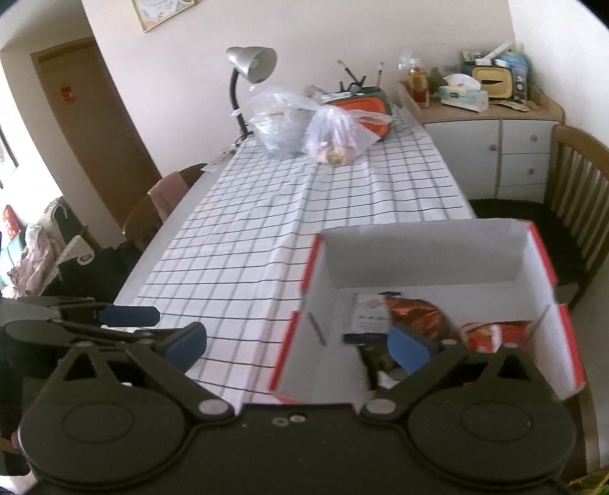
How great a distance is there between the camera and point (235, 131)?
45.61 inches

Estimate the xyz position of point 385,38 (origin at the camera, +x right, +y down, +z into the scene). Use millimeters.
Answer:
(324, -842, 798)

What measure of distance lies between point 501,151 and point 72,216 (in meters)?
2.541

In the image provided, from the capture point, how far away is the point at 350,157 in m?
0.668

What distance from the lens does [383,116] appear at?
64.2 centimetres

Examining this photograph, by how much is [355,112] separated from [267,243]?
38.4cm

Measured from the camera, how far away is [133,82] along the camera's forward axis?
989mm

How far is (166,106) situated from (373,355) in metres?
1.349

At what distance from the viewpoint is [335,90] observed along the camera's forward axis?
38.88 inches

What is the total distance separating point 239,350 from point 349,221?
30.0cm

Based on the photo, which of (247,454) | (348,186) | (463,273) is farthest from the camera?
(348,186)

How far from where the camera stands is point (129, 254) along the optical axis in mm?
864

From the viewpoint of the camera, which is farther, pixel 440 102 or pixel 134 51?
pixel 134 51

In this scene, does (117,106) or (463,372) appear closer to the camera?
(463,372)

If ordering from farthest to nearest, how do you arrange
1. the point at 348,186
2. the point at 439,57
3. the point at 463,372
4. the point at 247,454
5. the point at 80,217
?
the point at 80,217, the point at 439,57, the point at 348,186, the point at 463,372, the point at 247,454

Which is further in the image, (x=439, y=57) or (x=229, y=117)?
(x=229, y=117)

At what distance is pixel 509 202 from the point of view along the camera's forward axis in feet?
2.755

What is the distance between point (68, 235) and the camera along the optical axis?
1.566m

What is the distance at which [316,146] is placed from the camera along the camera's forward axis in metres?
0.706

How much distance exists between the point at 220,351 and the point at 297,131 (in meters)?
0.626

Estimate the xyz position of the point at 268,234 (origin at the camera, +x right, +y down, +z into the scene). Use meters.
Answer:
(-0.063, -0.051, 0.563)

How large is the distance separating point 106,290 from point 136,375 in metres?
0.933

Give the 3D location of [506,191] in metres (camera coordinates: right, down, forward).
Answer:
(0.763, -0.253, 0.823)
